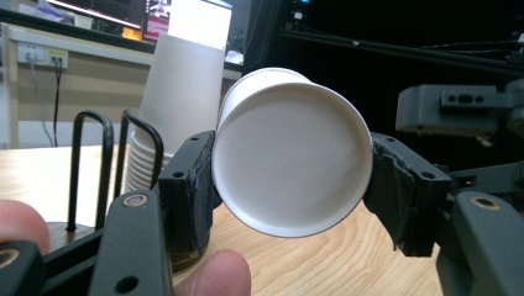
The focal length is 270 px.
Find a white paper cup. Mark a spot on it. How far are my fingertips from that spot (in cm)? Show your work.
Where the fingertips would meet: pixel (286, 152), depth ≈ 11.2 cm
White paper cup: pixel (292, 160), depth ≈ 9.7 cm
Forward = object depth - fingertip depth = 9.7 - 11.2 = -1.5 cm
Right of the fingertips ≈ 0.1 cm
Down from the fingertips ≈ 0.3 cm
Total distance = √(forward² + right² + down²) = √((-1.5)² + 0.1² + 0.3²) = 1.5 cm
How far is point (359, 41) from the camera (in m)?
1.115
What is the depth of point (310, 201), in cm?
9.9
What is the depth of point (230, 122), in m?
0.093
